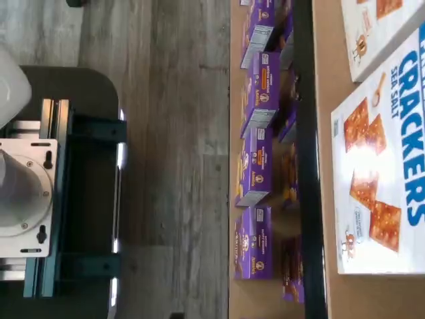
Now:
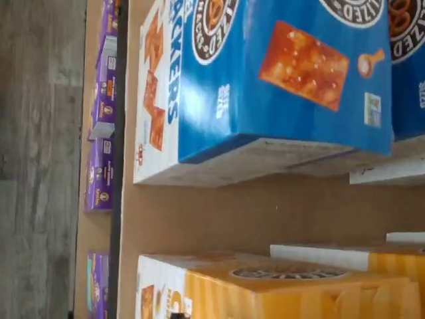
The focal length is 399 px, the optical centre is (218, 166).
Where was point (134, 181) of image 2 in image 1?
[340, 272]
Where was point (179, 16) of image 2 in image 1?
[415, 114]
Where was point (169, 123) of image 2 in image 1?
[412, 224]
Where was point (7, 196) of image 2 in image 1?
[165, 261]
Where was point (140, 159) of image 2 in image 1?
[350, 250]
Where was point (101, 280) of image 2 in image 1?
out of view
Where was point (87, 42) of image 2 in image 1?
[232, 115]
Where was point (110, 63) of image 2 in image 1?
[259, 134]
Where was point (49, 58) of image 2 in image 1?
[198, 132]
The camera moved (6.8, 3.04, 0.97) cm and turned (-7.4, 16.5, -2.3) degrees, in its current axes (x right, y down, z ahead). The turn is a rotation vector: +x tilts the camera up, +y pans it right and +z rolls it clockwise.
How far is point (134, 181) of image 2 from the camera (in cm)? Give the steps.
Same point in image 1: (340, 272)
Lens distortion: small
Corrected for the turn = (340, 272) rotated by (7.4, -16.5, 2.3) degrees = (217, 217)
Parallax in x = 217 − 134 = 83 px
Pixels from centre = 217 − 218 = -1 px
Depth = (focal length × move right − pixels from centre × move ahead) / parallax = (399 × 6.8 − (-1) × 0.97) / 83 = (2713.2 − (-0.97)) / 83 = 2714.17 / 83 = 32.7 cm
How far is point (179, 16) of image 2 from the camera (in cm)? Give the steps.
Same point in image 1: (415, 114)
Lens distortion: small
Corrected for the turn = (415, 114) rotated by (7.4, -16.5, 2.3) degrees = (292, 73)
Parallax in x = 292 − 179 = 113 px
Pixels from centre = 292 − 218 = 74 px
Depth = (focal length × move right − pixels from centre × move ahead) / parallax = (399 × 6.8 − 74 × 0.97) / 113 = (2713.2 − 71.78) / 113 = 2641.42 / 113 = 23.4 cm
